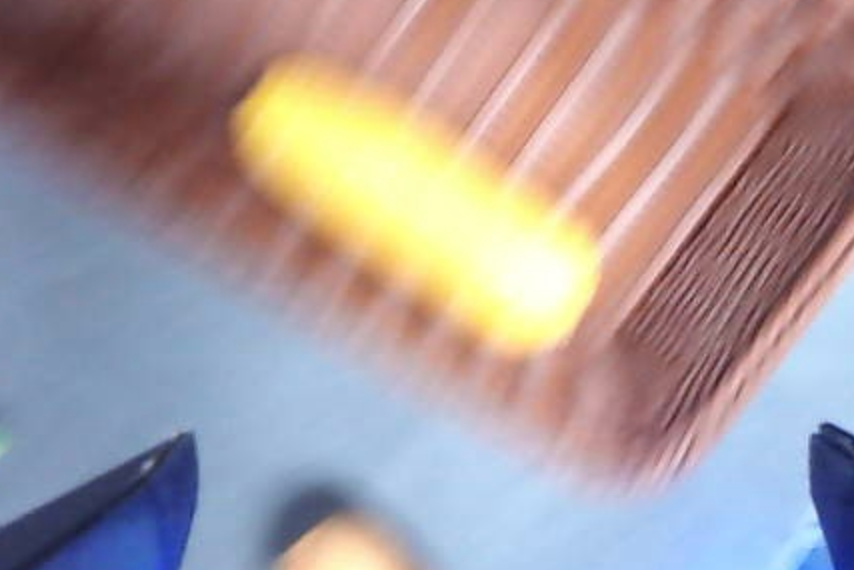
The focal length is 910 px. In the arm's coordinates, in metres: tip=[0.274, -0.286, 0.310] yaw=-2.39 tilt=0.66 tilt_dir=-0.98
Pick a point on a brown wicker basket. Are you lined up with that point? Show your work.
Brown wicker basket: at (735, 109)
Spot straight below the gripper: (430, 518)
Error right in the image ≈ 0.140 m
Error up in the image ≈ 0.187 m
Image right, in the arm's axes = (cos(yaw), sin(yaw)) = (cos(-2.39), sin(-2.39)) = (-0.731, -0.683)
Image up, in the arm's axes = (-sin(yaw), cos(yaw)) = (0.683, -0.731)
Move = error right · image right + error up · image up = 0.140 · (-0.731, -0.683) + 0.187 · (0.683, -0.731) = (0.025, -0.232) m
Target = tip + move = (0.274, -0.286) + (0.025, -0.232) = (0.299, -0.518) m
Length of the move = √(0.025² + (-0.232)²) = 0.233 m
Lined up (within 0.02 m)? 0.233 ≥ 0.02, so no
